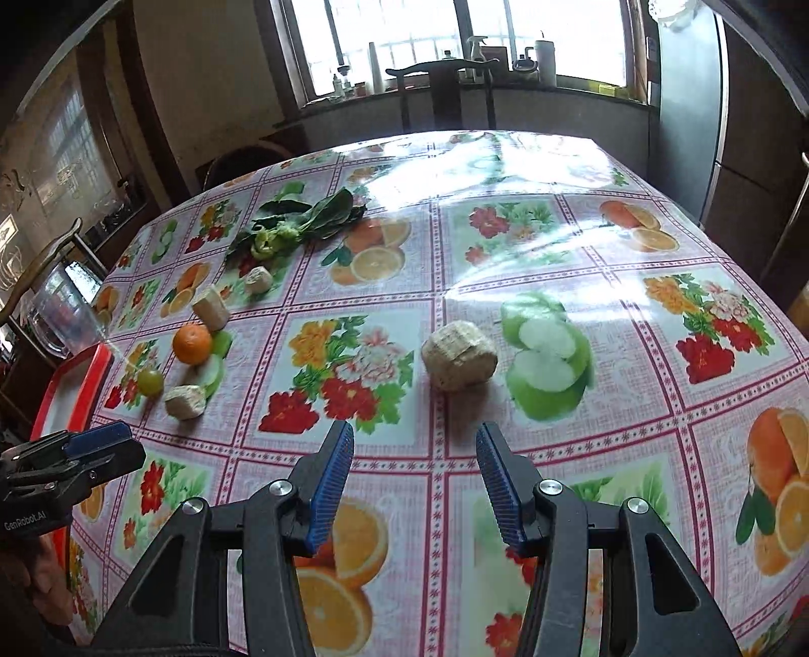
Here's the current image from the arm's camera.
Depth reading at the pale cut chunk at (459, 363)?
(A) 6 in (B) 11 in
A
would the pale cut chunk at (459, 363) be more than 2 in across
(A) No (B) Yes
A
